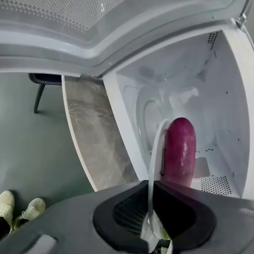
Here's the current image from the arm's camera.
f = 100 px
Please tell me the depth of the eggplant near (179,151) as seen from the camera.
A) 0.050 m B) 0.106 m
B
Which one is closer up, the point at (162,68) or the point at (131,123)?
A) the point at (131,123) B) the point at (162,68)
A
Measure how far the eggplant near (179,151) and the point at (197,164) are from each other.
A) 0.218 m B) 0.088 m C) 0.138 m D) 0.344 m
A
Check whether the distance from the camera to the point at (106,72) is below 0.13 m.
A) No B) Yes
A
What's the z-distance of the point at (197,164) from the camera?
A) 0.237 m B) 0.460 m
A
Find the depth of the point at (164,184).
A) 0.082 m B) 0.135 m
A
